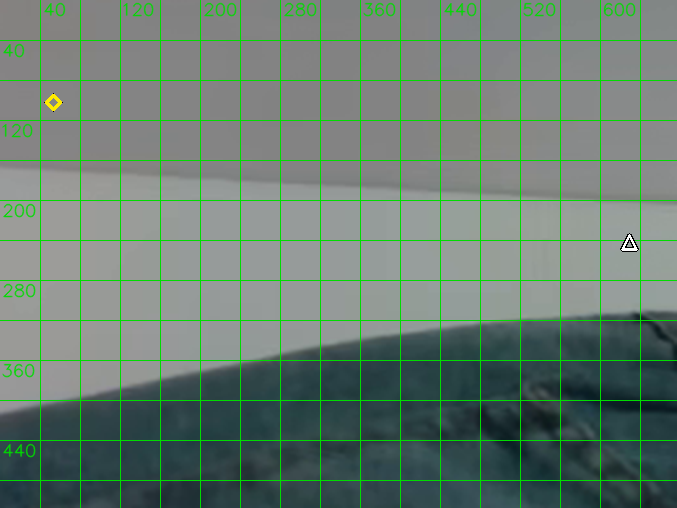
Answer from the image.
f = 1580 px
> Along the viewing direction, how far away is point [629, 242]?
Maybe 55.0 centimeters.
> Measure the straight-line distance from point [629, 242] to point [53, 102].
That's roughly 20.7 centimeters.
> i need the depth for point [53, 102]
Its depth is about 46.7 centimeters.
